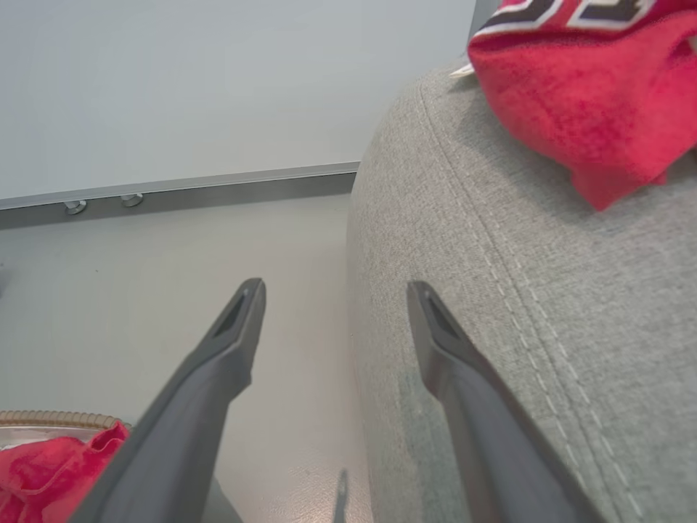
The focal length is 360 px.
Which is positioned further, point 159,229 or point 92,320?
point 159,229

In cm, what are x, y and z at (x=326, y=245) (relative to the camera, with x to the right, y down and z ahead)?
(-3.5, -2.5, 56.6)

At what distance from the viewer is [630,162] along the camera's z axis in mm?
101

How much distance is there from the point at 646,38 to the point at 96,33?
514 millimetres

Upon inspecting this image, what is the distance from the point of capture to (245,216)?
0.61 metres

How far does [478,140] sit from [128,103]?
481 millimetres

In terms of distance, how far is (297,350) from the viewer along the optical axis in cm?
45.4

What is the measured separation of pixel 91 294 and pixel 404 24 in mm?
576

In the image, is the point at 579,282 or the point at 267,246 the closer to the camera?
the point at 579,282

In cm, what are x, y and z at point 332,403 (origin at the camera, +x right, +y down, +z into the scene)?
(-1.8, 16.5, 41.3)

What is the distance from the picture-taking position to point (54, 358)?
1.454 feet

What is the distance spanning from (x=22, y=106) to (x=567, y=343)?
63.3cm

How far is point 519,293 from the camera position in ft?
0.40

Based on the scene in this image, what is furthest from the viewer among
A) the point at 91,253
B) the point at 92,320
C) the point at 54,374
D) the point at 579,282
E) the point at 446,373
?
the point at 91,253

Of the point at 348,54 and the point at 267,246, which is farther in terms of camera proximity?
the point at 267,246

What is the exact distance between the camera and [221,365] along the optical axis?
7.7 centimetres

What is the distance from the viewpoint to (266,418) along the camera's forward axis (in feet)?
1.32

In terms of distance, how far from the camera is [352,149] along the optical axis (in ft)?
1.85

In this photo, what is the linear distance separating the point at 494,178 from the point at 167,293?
493 millimetres

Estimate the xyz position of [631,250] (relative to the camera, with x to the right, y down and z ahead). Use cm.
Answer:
(8.6, -0.3, 11.2)

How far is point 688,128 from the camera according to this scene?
9.8 cm

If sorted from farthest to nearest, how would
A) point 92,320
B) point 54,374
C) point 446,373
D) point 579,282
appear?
point 92,320
point 54,374
point 579,282
point 446,373

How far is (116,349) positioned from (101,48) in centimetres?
38.1
